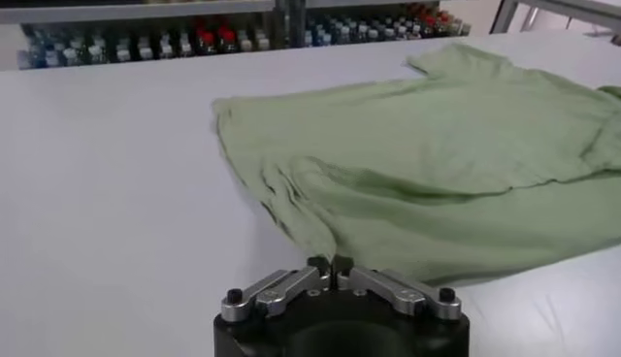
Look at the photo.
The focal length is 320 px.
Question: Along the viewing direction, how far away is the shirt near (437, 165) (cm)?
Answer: 34.7 cm

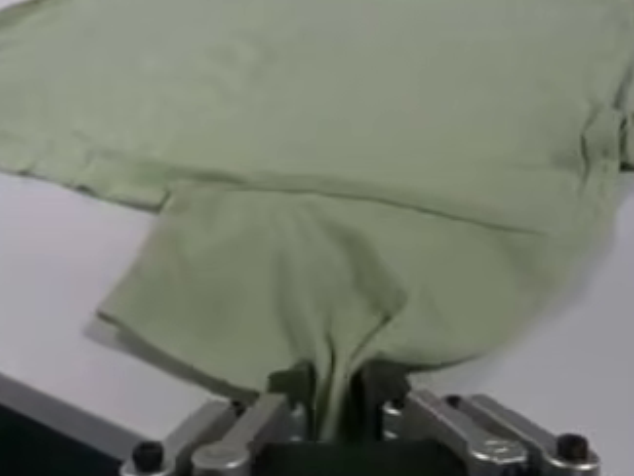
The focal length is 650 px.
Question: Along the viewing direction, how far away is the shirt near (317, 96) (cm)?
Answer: 44.7 cm

